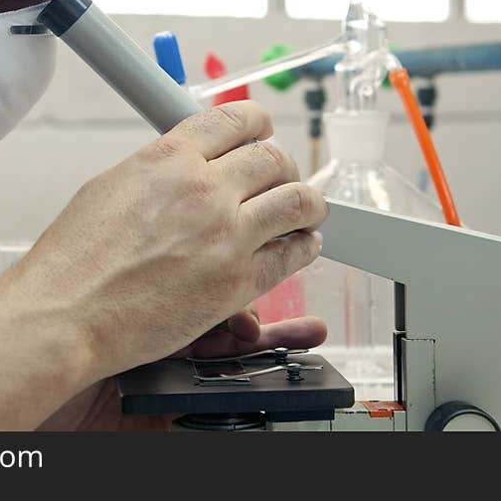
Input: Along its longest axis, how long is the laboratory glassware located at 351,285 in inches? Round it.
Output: 7 inches.
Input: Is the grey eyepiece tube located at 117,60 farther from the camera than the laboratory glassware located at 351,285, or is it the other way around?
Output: The laboratory glassware.
